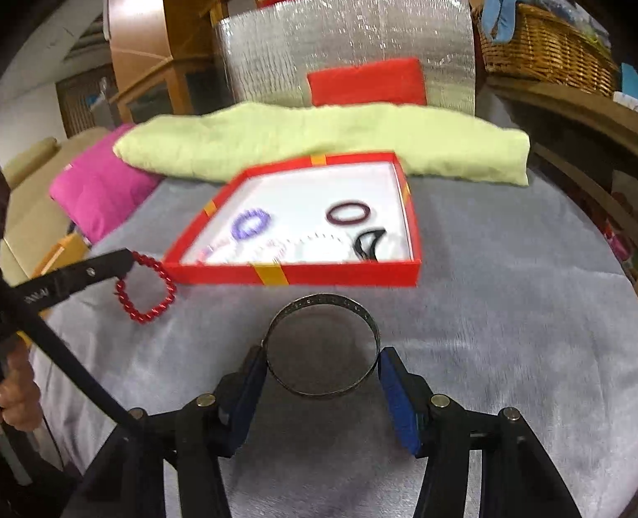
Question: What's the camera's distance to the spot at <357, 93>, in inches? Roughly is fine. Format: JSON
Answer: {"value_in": 29}

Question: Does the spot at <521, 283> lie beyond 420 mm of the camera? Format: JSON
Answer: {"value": false}

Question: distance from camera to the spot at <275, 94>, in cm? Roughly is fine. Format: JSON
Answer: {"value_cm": 89}

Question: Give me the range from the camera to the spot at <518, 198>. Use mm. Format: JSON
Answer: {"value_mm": 318}

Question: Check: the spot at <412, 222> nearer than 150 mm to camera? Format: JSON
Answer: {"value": false}

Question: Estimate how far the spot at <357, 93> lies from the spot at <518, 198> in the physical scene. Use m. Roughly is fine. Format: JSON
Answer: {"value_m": 0.66}

